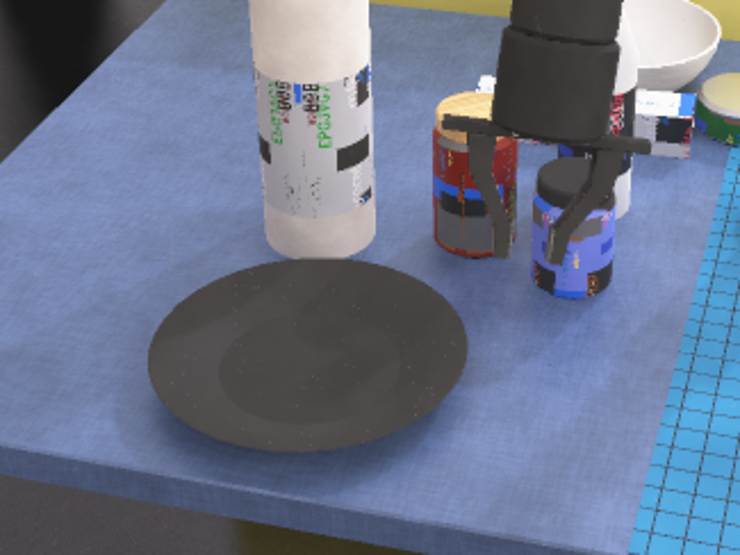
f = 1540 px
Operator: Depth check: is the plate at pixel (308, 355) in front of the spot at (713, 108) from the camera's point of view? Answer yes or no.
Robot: yes
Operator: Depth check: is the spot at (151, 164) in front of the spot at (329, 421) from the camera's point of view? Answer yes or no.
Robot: no
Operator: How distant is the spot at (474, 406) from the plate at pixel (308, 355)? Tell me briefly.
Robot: Roughly 0.127 m.
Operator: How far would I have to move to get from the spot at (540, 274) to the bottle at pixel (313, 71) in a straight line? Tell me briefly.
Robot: 0.226 m or so.
